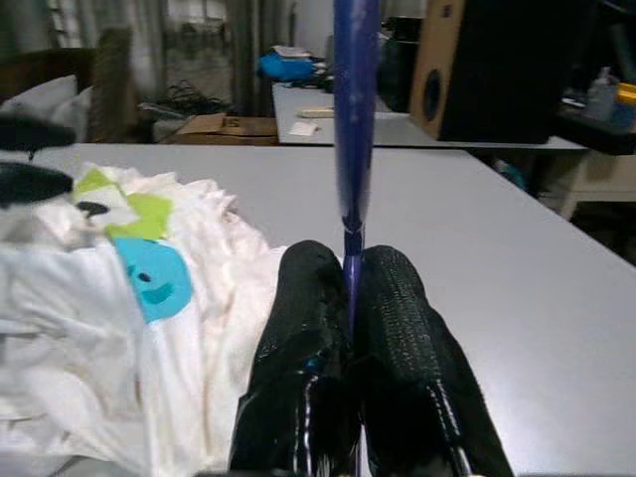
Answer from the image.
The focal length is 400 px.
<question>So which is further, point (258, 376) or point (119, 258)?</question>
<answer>Comparing how far point (258, 376) and point (119, 258) are from the camera, the farther is point (119, 258).</answer>
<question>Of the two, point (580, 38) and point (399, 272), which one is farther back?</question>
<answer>Comparing point (580, 38) with point (399, 272), the object at greater depth is point (580, 38).</answer>
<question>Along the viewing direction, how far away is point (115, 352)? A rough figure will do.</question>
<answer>Judging by eye, point (115, 352) is 27 centimeters from the camera.</answer>
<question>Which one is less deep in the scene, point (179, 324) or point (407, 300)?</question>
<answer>Checking point (179, 324) against point (407, 300), the one with less depth is point (407, 300).</answer>
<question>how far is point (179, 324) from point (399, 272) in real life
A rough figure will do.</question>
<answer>The Euclidean distance from point (399, 272) to point (179, 324) measures 21 centimeters.</answer>
